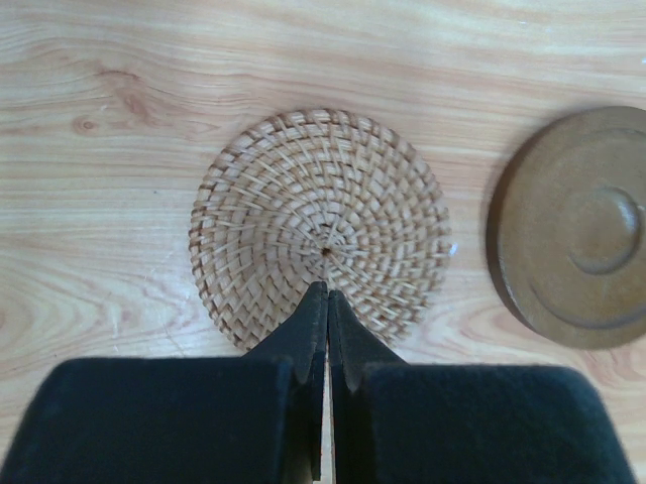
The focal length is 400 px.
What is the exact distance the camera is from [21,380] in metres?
0.152

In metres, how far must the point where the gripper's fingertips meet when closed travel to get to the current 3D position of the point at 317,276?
0.013

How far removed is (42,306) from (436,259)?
15.8cm

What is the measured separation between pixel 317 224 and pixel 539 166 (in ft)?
0.321

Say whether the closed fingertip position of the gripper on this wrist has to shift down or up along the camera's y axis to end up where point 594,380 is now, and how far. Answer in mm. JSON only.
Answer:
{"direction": "down", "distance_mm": 49}

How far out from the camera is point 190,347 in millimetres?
161

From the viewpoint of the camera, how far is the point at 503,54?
167 mm

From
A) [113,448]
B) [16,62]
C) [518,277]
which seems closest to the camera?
[113,448]

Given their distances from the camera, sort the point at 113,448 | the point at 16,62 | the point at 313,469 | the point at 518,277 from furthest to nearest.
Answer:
the point at 518,277, the point at 16,62, the point at 313,469, the point at 113,448

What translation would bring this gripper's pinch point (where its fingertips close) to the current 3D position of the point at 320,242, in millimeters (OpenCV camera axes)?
(-3, -20, 10)

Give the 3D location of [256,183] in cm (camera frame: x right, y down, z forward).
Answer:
(-2.8, -2.4, 15.2)

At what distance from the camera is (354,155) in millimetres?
157

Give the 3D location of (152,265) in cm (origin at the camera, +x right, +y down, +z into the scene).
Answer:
(-6.9, 0.8, 15.5)

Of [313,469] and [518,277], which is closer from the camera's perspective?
[313,469]

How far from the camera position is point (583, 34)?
6.75 inches

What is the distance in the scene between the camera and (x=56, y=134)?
5.64 inches

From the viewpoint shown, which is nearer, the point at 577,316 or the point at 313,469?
the point at 313,469

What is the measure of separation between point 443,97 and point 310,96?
0.185ft

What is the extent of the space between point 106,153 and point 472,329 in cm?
17.0

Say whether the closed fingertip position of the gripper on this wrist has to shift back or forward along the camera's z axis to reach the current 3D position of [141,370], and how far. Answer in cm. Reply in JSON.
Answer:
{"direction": "back", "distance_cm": 11.6}

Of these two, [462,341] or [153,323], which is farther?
[462,341]

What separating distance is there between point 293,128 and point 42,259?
0.352ft

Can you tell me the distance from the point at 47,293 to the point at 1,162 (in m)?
0.051

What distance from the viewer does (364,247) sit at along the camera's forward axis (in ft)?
0.532

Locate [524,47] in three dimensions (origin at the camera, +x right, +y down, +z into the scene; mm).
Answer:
(84, -85, 168)

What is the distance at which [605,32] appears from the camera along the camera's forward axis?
6.81 inches

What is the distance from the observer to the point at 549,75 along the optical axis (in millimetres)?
171
